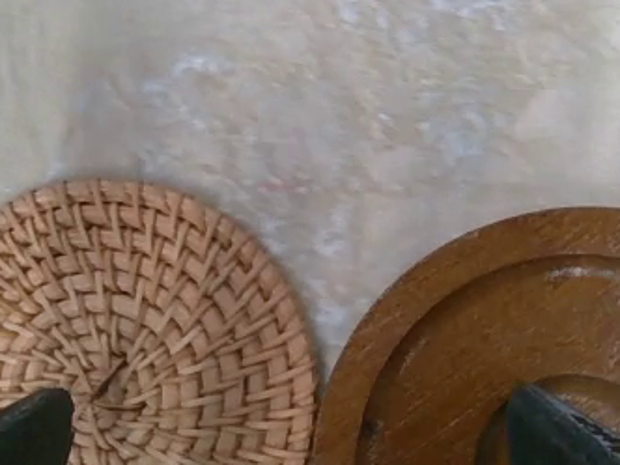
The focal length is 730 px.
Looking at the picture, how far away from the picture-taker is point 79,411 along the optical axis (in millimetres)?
163

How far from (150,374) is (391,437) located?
0.06 m

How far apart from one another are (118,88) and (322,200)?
0.177 ft

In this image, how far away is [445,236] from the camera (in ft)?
0.52

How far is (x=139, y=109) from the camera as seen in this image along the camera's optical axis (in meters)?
0.17

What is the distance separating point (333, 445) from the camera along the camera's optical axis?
15.0cm

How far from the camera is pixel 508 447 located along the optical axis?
142 mm

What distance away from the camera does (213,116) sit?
6.55 inches

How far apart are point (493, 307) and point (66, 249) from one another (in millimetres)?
95

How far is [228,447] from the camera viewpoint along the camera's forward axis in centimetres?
15.7

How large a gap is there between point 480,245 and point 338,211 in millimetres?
32

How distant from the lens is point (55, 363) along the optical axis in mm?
165

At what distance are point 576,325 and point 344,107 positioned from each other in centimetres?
6.7

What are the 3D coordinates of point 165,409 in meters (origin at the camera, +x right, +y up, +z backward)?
(-0.032, -0.040, -0.160)

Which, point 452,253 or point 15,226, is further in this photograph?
point 15,226

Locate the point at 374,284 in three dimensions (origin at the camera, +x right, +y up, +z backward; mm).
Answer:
(14, -12, -159)

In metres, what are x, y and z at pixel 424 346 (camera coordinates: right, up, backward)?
(0.024, -0.024, -0.149)

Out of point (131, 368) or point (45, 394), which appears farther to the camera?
point (131, 368)

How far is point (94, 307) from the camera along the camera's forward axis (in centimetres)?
16.4
